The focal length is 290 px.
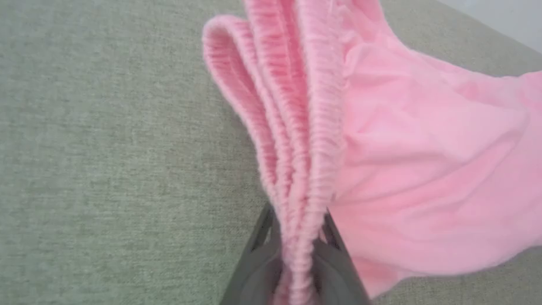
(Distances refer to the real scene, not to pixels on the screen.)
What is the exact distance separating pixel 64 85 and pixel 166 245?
3.28 inches

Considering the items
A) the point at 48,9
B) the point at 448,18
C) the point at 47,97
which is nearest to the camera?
the point at 47,97

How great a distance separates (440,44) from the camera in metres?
0.284

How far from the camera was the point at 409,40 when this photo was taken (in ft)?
0.856

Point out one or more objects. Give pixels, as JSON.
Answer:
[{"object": "ribbed elastic", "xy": [298, 138]}]

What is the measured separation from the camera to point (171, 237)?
0.402ft

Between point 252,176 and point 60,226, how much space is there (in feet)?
0.251

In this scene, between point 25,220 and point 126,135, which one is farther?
point 126,135

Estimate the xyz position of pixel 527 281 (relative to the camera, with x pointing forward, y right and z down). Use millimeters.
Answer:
(180, 184, 93)

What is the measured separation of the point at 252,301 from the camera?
61mm

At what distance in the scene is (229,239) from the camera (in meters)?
0.128

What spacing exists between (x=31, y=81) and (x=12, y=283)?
8.2cm

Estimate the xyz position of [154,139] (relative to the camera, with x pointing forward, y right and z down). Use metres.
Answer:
(0.136, -0.052, -0.005)

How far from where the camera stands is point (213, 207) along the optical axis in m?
0.131

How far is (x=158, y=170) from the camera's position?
5.16 inches

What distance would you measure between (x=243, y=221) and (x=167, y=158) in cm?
4.4

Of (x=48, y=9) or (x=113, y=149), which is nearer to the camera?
(x=113, y=149)

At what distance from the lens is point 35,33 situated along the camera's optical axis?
14.4 cm
